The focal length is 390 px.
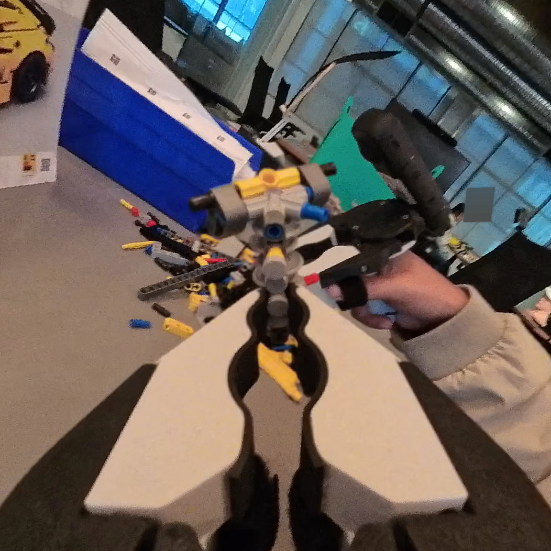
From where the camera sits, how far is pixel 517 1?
4379 mm

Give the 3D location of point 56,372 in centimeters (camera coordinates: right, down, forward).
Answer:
(-12.4, 5.8, 21.5)

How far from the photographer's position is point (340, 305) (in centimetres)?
34.9

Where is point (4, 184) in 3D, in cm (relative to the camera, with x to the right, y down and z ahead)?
(-22.4, -6.9, 33.8)

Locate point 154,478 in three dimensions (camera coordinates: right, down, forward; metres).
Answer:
(-0.021, 0.036, 0.064)

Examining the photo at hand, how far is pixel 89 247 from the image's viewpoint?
0.338m

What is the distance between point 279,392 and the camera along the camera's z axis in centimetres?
31.9

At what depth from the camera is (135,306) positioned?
11.99 inches

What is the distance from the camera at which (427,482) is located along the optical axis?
0.063 meters

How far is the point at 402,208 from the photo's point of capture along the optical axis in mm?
349

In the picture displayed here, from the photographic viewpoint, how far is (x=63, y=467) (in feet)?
0.217

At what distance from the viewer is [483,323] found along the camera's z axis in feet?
1.172
